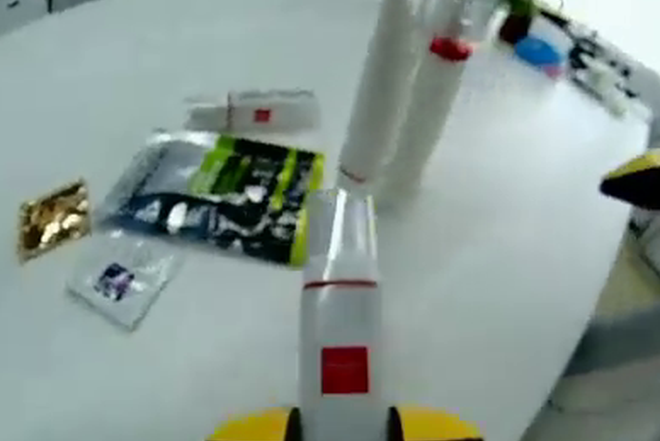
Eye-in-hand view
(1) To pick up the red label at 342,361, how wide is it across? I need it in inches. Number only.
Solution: 0.6
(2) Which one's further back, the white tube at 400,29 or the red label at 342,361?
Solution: white tube
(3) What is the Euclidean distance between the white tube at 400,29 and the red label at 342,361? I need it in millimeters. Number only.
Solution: 160
